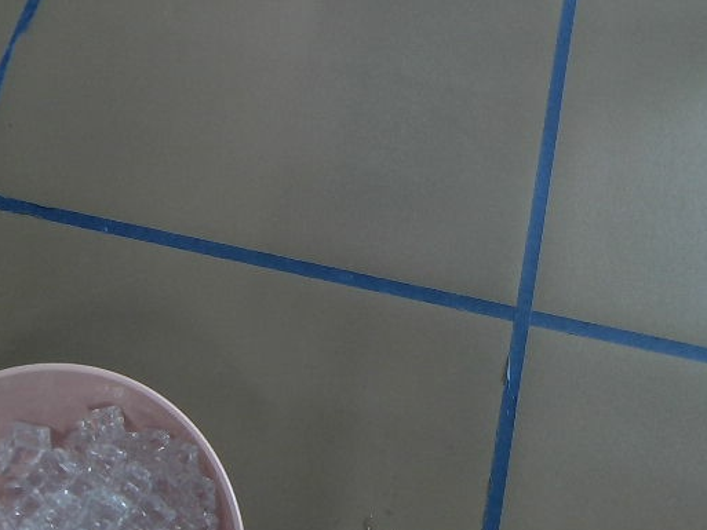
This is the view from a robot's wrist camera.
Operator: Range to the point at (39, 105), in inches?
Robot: About 18.1 in.
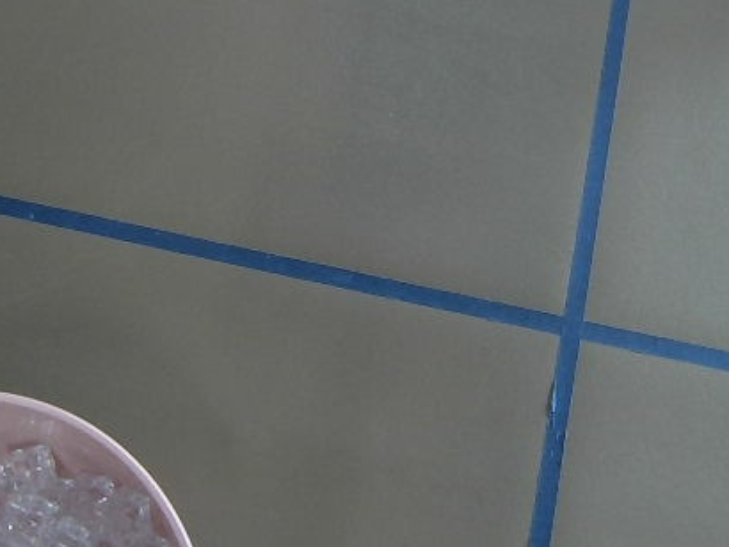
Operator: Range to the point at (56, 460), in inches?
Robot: About 14.6 in.
